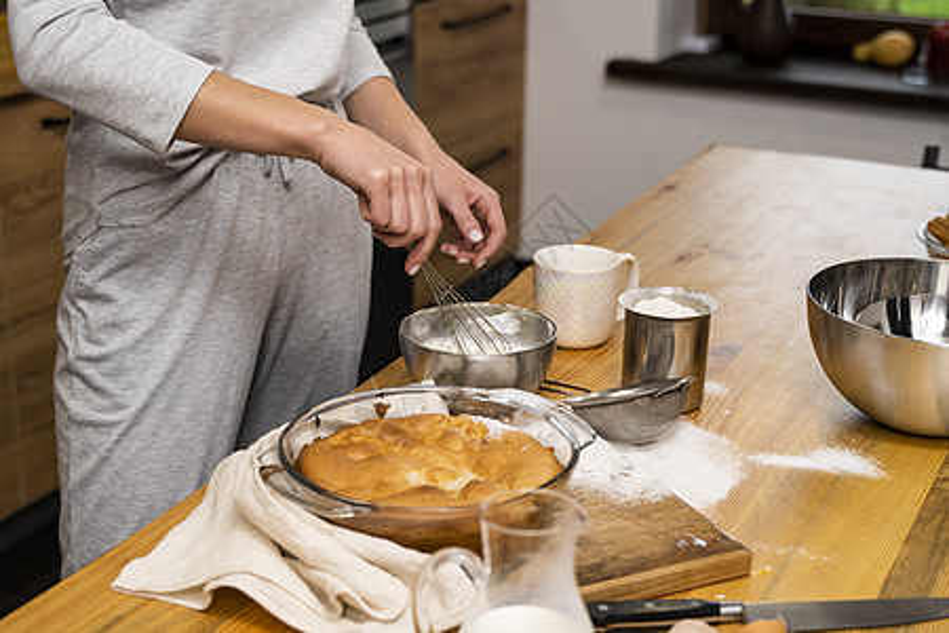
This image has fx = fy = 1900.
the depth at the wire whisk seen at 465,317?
Approx. 6.2 feet.
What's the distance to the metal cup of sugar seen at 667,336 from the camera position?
Approx. 5.9 feet.
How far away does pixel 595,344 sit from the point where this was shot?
Approx. 6.5 feet.
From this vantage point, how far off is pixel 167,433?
Approx. 6.4 feet.
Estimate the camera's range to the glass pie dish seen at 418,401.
Approx. 5.5 feet.
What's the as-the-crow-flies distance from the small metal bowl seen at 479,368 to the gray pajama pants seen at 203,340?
Approx. 1.2 feet.
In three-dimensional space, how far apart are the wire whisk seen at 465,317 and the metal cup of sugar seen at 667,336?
Approx. 0.7 feet.
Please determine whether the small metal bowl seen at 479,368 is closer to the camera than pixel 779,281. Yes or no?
Yes.
